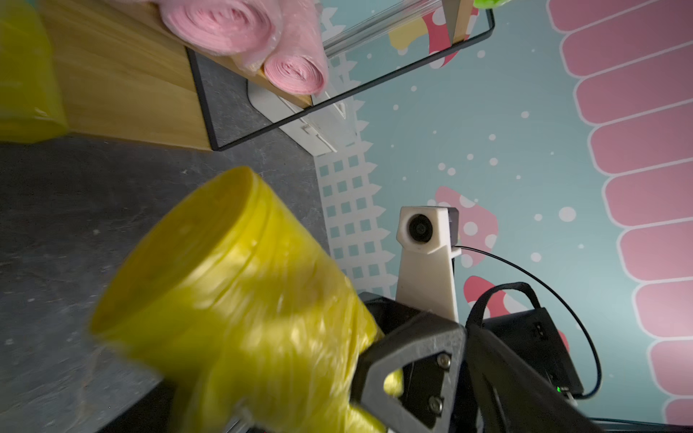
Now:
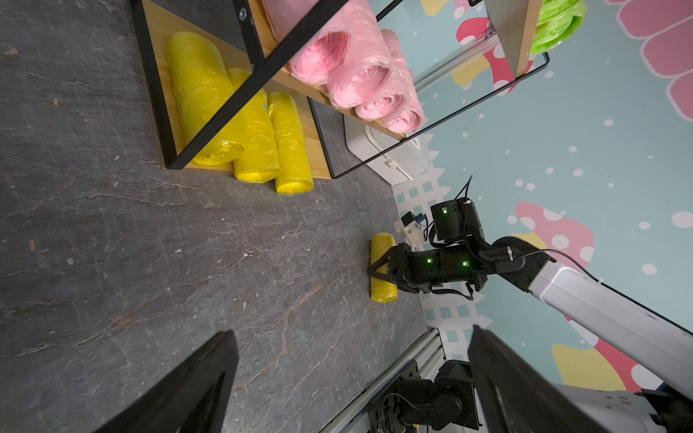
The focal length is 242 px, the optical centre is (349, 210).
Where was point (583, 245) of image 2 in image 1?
[489, 232]
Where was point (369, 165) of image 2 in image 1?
[283, 129]
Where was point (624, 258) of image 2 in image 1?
[519, 247]
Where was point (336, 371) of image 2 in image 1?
hidden
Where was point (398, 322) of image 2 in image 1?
hidden
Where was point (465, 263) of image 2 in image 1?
moved
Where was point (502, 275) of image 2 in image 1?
moved
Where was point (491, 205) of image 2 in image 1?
[413, 186]
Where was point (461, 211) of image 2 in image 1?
moved
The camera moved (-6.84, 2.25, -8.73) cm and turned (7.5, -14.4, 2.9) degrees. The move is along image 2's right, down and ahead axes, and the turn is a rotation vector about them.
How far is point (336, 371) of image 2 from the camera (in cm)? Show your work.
In image 1: hidden, so can't triangulate
Estimated depth ≈ 34.8 cm
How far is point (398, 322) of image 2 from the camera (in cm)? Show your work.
In image 1: hidden, so can't triangulate
Estimated depth ≈ 53.2 cm
